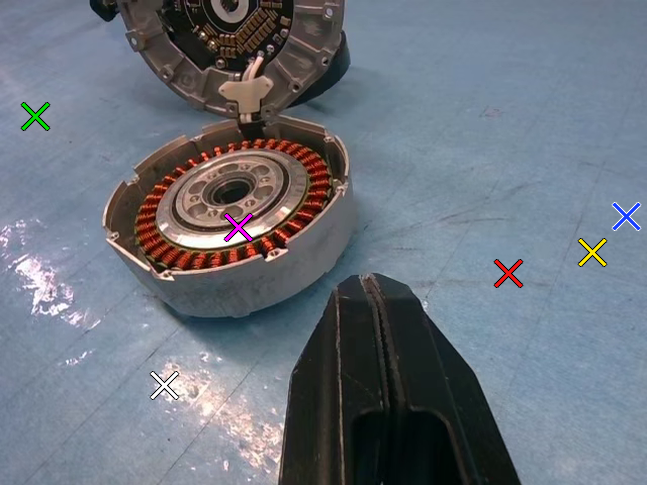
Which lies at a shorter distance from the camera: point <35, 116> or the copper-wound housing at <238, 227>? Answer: The copper-wound housing at <238, 227> is nearer the lens.
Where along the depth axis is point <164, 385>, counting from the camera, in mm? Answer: I'd say 140 mm.
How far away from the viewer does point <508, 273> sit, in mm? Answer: I'd say 146 mm.
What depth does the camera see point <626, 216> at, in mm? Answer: Looks like 155 mm.
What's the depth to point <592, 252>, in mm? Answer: Looks like 146 mm.
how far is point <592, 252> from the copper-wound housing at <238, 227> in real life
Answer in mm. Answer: It comes to 131 mm.
